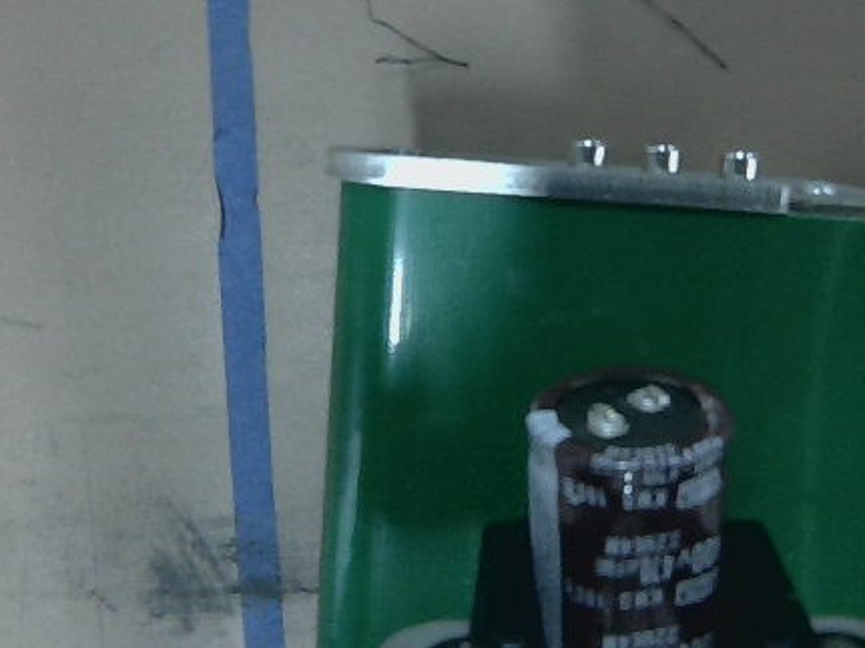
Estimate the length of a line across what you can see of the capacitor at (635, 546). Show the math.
Real size: about 2.8 cm
Endpoints: (530, 546), (719, 546)
Size in the image = 719 - 530 = 189 px
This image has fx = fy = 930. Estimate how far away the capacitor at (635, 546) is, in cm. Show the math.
Depth = focal length * real size / size in the image = 930 * 2.8 / 189 = 13.8 cm
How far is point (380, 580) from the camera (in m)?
0.17
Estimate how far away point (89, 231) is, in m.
0.23
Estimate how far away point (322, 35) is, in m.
0.23
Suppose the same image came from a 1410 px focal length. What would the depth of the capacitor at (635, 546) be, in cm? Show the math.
Depth = focal length * real size / size in the image = 1410 * 2.8 / 189 = 20.9 cm
